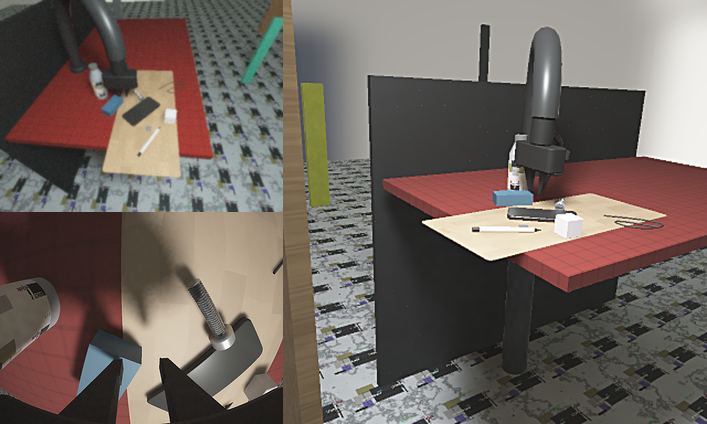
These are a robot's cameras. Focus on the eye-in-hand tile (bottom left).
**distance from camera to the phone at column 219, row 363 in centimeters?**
11.6 cm.

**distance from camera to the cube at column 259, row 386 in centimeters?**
12.0 cm.

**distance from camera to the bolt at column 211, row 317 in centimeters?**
9.1 cm.

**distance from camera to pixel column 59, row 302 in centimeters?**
10.5 cm.

